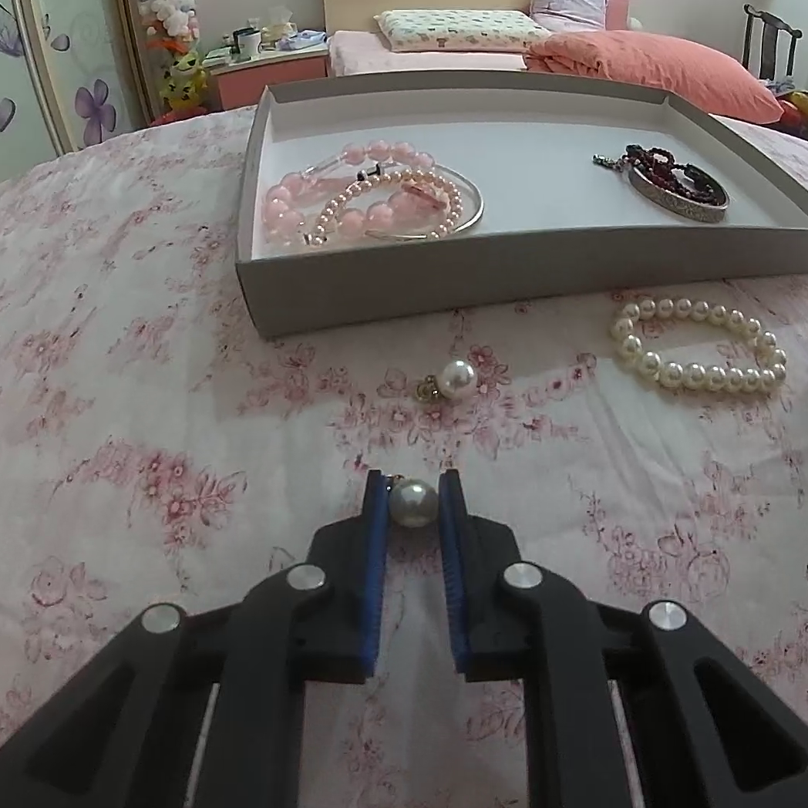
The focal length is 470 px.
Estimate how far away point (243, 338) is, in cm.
17.0
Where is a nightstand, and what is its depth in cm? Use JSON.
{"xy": [267, 69], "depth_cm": 154.0}
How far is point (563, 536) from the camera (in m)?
0.12
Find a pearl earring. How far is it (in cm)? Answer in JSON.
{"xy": [412, 502], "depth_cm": 12.1}
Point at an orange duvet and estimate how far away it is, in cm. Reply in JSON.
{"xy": [648, 69], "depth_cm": 95.1}
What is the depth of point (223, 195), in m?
0.24
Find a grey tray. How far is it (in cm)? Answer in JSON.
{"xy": [491, 287], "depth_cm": 17.1}
